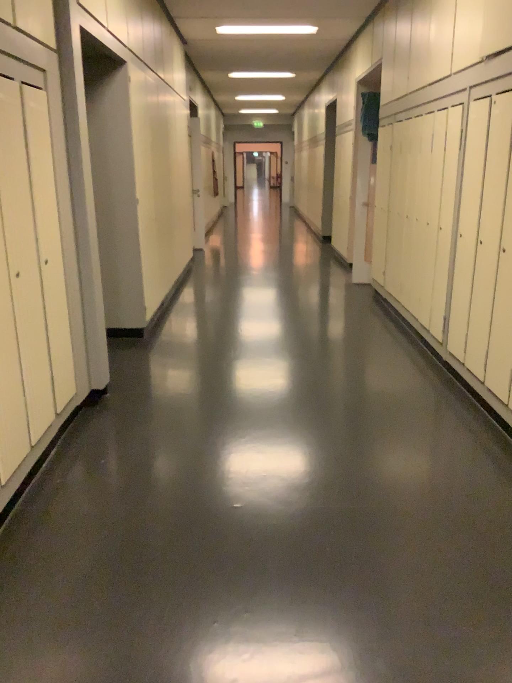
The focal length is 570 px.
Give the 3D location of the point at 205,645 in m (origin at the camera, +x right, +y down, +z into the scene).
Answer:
(-0.15, 0.95, 1.74)

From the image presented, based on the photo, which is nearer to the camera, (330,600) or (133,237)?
(330,600)

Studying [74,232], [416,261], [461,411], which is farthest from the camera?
[416,261]

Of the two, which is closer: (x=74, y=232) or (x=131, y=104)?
(x=74, y=232)

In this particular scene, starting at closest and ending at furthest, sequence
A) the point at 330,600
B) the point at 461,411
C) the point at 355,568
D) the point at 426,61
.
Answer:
the point at 330,600, the point at 355,568, the point at 461,411, the point at 426,61

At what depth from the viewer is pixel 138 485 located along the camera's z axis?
261 cm

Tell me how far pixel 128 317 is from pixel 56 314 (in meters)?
1.90

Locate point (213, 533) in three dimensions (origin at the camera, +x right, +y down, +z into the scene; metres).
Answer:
(-0.17, 0.80, 2.28)

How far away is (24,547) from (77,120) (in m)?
2.11

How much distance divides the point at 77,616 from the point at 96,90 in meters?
3.66

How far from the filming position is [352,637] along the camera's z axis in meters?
1.77

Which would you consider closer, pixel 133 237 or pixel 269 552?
pixel 269 552

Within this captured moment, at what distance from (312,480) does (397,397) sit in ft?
3.80

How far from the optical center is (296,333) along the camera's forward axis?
4.90m

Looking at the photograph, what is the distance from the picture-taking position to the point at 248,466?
2777mm

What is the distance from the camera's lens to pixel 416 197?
464cm

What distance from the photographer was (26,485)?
252 centimetres

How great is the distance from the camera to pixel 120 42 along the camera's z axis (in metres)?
3.96

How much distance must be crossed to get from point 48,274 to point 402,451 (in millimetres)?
1966

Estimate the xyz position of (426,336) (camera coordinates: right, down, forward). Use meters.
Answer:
(1.37, 0.02, 4.53)

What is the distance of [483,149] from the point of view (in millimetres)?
3281

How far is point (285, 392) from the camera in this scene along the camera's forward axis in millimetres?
3682

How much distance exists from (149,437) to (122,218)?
6.75 feet
